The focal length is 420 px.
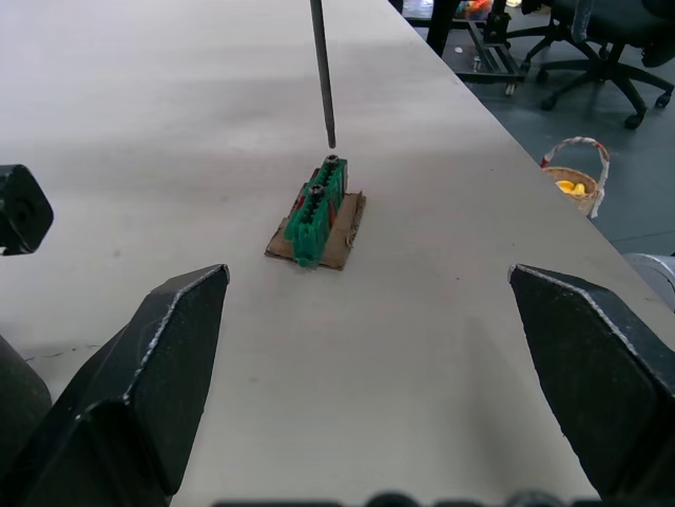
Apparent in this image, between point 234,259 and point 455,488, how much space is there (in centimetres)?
9.3

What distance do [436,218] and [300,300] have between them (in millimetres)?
63

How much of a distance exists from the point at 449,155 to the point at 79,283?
156mm

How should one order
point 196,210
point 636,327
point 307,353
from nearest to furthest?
1. point 636,327
2. point 307,353
3. point 196,210

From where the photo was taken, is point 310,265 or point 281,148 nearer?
point 310,265

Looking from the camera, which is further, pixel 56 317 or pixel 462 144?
pixel 462 144

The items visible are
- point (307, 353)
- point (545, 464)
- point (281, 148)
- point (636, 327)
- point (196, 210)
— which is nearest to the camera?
point (636, 327)

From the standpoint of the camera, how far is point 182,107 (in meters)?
0.229

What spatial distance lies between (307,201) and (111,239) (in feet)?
0.236

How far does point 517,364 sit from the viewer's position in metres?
0.110

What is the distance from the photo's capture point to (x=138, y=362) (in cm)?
6.0

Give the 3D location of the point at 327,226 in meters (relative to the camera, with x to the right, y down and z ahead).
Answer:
(-0.003, -0.008, 0.142)

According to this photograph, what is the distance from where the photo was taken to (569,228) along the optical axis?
5.92 inches

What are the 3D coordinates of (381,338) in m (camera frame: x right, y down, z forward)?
(0.013, 0.025, 0.117)

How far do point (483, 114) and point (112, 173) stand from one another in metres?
0.185

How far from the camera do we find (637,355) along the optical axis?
60 mm

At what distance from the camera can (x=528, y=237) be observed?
14.8cm

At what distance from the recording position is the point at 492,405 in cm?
10.2

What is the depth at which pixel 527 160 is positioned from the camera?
0.610ft

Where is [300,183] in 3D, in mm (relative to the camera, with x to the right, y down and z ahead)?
(-15, -28, 174)

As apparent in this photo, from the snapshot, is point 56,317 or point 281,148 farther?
point 281,148

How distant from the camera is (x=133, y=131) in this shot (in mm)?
208

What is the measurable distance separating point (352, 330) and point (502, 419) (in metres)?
0.045
